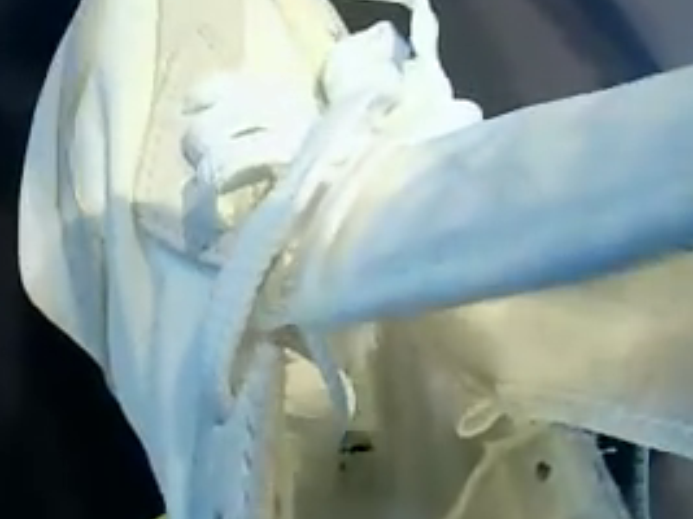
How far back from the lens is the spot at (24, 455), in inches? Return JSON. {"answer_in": 6.3}
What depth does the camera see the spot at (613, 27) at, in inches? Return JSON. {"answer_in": 13.8}
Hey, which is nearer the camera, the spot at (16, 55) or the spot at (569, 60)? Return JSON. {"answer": "spot at (16, 55)"}
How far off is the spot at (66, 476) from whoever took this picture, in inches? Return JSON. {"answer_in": 6.5}
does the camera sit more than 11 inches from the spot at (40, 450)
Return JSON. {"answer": false}
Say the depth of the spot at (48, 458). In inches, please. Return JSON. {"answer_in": 6.5}
